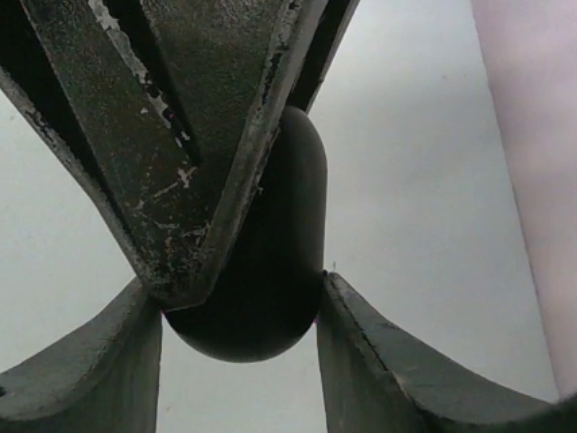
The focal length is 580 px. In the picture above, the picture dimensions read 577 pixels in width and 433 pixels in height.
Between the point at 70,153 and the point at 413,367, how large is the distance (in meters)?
0.068

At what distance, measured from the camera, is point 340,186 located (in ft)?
1.476

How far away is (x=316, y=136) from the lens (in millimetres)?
133

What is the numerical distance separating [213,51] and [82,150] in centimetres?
3.1

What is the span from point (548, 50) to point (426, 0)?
112 millimetres

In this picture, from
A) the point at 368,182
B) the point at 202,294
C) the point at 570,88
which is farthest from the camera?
the point at 570,88

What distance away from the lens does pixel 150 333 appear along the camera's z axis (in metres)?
0.120

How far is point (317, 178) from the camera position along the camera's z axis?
0.432ft

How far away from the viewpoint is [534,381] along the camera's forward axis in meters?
0.530

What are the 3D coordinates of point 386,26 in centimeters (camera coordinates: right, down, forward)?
(8.1, -16.1, 49.8)

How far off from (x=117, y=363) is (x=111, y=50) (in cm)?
5.0

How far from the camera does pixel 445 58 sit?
0.530 metres

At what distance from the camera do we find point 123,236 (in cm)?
11.1

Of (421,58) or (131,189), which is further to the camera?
(421,58)

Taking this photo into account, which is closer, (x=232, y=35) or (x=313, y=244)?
(x=232, y=35)

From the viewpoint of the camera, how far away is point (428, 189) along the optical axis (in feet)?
1.628

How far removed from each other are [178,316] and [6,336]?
0.233 metres

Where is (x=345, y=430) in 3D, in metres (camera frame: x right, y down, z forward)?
(0.011, 0.040, 0.110)

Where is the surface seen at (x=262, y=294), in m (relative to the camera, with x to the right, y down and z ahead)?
(-0.006, 0.017, 0.128)

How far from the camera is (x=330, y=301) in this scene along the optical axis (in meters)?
0.127

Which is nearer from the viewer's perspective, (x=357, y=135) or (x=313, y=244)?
(x=313, y=244)

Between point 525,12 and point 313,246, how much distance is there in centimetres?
47.5

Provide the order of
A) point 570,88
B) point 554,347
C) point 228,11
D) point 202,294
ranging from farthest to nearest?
point 554,347
point 570,88
point 202,294
point 228,11
